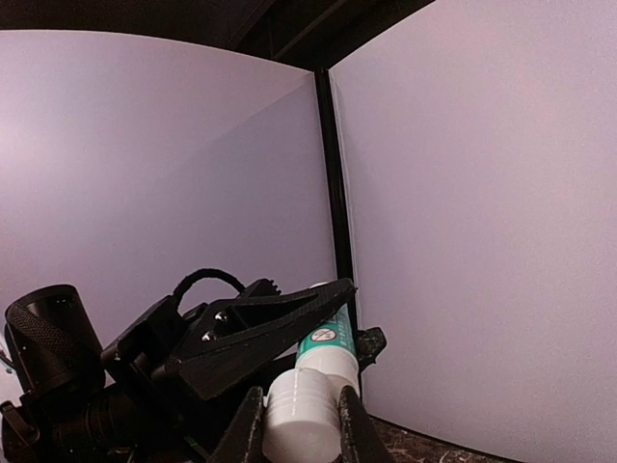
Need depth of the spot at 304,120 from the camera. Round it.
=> 82 centimetres.
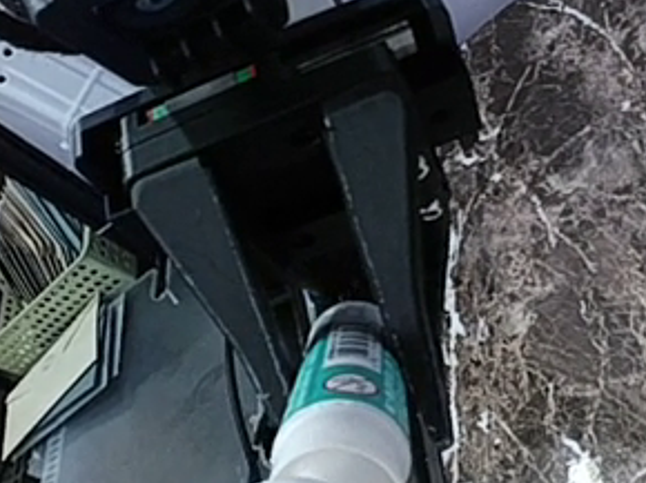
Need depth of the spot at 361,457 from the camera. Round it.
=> 11 centimetres.
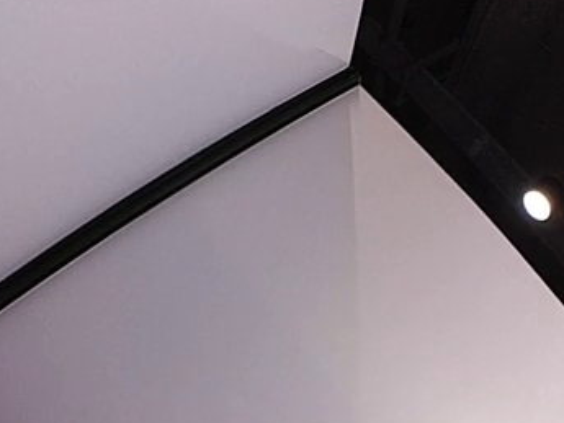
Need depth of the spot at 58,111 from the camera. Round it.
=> 67 centimetres.
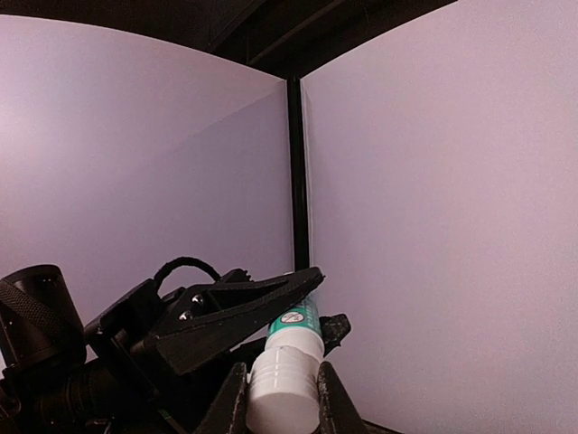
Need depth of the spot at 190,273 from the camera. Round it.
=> 64 centimetres.
